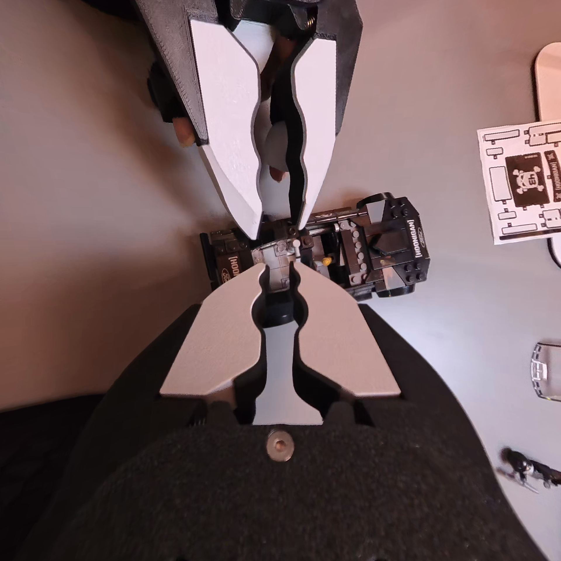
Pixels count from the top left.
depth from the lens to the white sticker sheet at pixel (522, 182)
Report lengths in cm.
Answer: 21.7 centimetres
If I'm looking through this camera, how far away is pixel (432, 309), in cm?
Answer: 20.3 centimetres
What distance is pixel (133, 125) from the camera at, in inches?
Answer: 7.1 inches
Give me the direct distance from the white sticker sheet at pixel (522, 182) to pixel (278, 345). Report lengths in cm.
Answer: 26.8 centimetres
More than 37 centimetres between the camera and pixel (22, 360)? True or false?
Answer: False
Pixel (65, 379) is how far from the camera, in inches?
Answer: 6.5 inches
